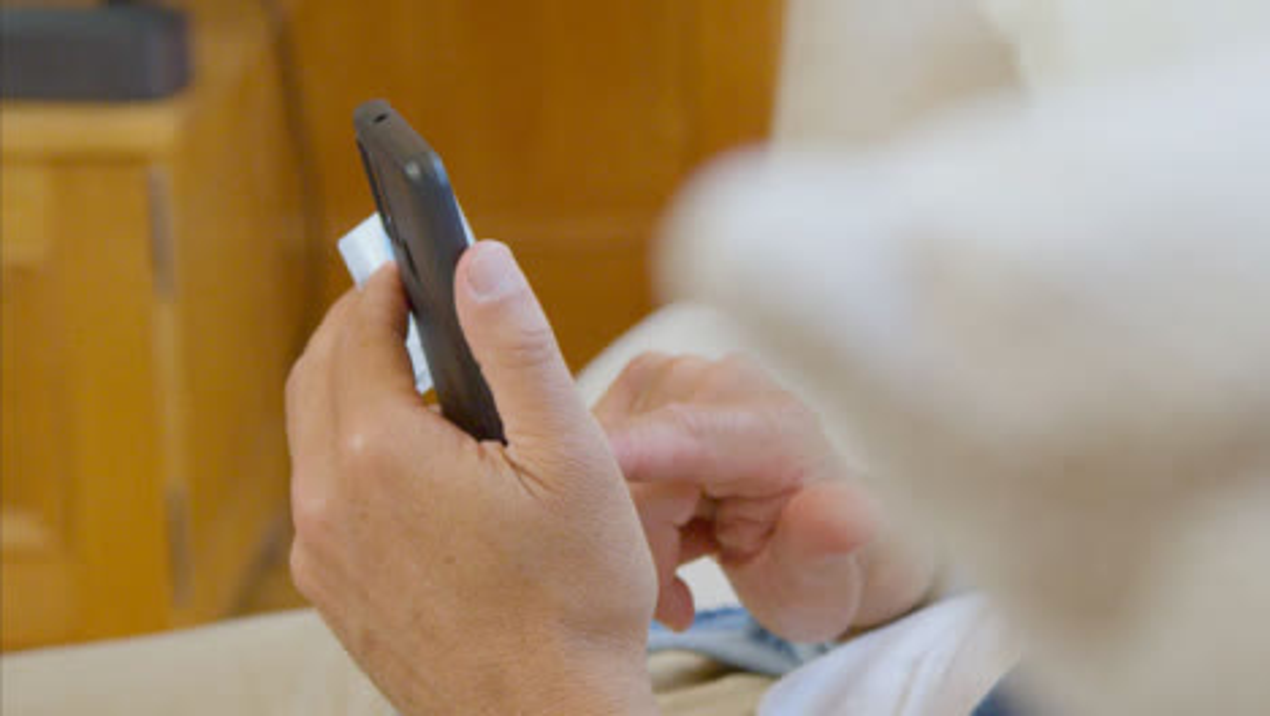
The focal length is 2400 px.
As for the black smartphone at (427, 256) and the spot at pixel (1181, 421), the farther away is the black smartphone at (427, 256).
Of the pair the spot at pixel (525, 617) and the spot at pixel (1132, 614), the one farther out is the spot at pixel (525, 617).
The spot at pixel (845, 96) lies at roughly 0.461m from the camera.
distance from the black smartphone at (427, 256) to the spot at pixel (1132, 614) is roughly 0.382m
